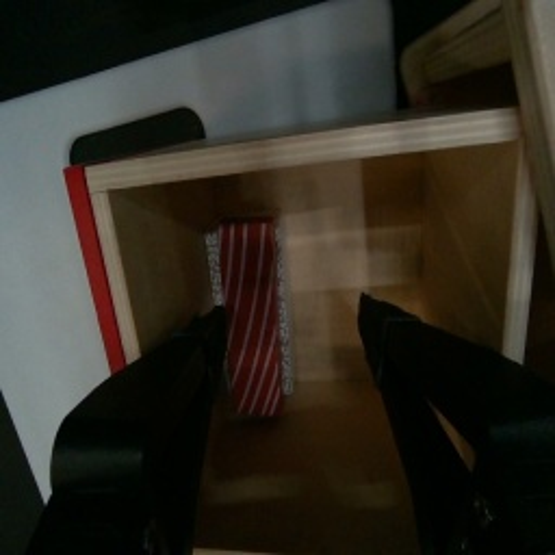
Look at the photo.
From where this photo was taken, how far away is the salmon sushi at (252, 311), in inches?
approx. 6.6 inches
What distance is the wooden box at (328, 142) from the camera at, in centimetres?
approx. 9.1 centimetres
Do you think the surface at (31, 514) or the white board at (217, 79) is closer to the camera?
the white board at (217, 79)
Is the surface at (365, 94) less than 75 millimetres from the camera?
nope
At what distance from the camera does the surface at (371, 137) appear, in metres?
approx. 0.089 metres
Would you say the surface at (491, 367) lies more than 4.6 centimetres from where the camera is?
yep
